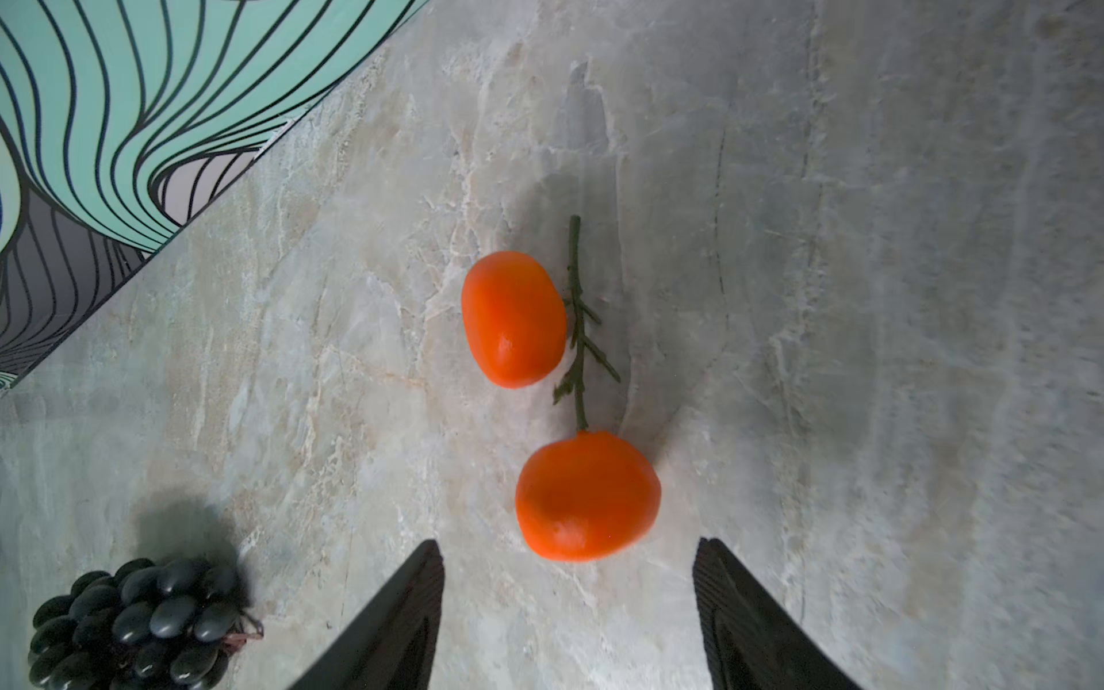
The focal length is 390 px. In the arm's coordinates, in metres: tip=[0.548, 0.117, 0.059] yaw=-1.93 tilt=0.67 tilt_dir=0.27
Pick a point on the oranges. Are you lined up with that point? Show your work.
Oranges: at (588, 496)
Spot straight below the gripper: (577, 546)
Error right in the picture: about 0.003 m
Error up in the picture: about 0.013 m
Picture right, in the arm's axes = (cos(yaw), sin(yaw)) = (cos(-1.93), sin(-1.93)) = (-0.352, -0.936)
Picture up, in the arm's axes = (-sin(yaw), cos(yaw)) = (0.936, -0.352)
Move = error right * picture right + error up * picture up = 0.003 * (-0.352, -0.936) + 0.013 * (0.936, -0.352) = (0.011, -0.007) m
New position = tip + move = (0.548, 0.117) + (0.011, -0.007) = (0.559, 0.110) m
Length of the move = sqrt(0.011^2 + (-0.007)^2) = 0.013 m
Lined up (within 0.02 m)? 0.013 < 0.02, so yes
